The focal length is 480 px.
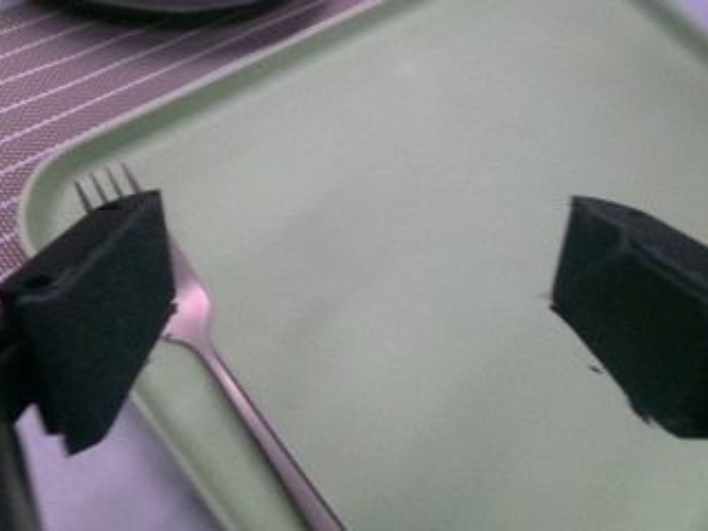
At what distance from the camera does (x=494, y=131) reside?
24.5 centimetres

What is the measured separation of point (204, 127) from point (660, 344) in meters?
0.182

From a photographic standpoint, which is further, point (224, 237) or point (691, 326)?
point (224, 237)

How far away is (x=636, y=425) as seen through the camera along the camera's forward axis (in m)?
0.198

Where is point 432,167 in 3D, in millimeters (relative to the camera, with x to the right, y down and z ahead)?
(36, -46, 225)

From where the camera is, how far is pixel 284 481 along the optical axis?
15.5cm

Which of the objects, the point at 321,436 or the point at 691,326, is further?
the point at 321,436

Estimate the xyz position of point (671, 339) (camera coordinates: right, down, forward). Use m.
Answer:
(0.048, 0.011, 0.074)

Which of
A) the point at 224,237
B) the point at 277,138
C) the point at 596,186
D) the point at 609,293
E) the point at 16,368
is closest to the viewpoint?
the point at 16,368

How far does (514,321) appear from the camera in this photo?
20.3 centimetres

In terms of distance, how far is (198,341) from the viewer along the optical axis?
166mm

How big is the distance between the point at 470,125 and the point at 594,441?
0.152 meters

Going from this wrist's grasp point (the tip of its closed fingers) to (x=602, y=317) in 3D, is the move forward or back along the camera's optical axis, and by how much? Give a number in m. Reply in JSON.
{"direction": "back", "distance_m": 0.020}

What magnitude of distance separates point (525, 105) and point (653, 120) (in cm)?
8.3

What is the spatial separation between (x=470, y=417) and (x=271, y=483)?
0.076 m

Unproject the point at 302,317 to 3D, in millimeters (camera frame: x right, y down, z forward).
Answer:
(-20, 20, 180)

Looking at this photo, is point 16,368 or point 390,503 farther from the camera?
point 390,503

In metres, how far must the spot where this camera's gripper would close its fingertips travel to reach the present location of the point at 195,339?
0.086

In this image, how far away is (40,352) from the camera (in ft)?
0.217

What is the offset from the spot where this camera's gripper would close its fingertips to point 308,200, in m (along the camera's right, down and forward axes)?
(-0.019, -0.023, 0.093)

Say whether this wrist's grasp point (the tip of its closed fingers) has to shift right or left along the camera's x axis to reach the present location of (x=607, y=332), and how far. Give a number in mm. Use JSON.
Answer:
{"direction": "right", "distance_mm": 45}

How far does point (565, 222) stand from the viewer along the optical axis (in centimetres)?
23.3

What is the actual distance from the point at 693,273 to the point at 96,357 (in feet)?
0.301

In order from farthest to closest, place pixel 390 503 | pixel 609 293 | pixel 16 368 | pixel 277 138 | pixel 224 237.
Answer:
pixel 277 138 → pixel 224 237 → pixel 390 503 → pixel 609 293 → pixel 16 368

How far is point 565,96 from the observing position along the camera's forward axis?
269 millimetres

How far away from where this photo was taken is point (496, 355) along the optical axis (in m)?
0.194

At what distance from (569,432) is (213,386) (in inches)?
5.36
